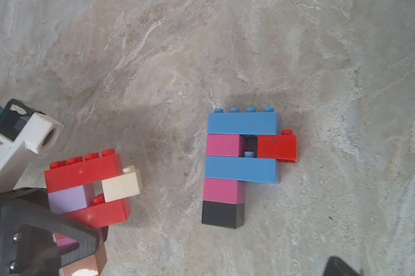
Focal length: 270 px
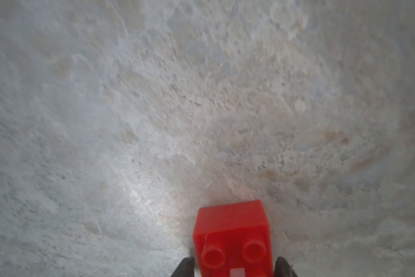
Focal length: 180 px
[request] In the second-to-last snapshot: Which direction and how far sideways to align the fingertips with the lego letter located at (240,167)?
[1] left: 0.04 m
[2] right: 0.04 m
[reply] 2
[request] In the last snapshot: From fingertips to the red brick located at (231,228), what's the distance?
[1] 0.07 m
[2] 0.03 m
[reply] 2
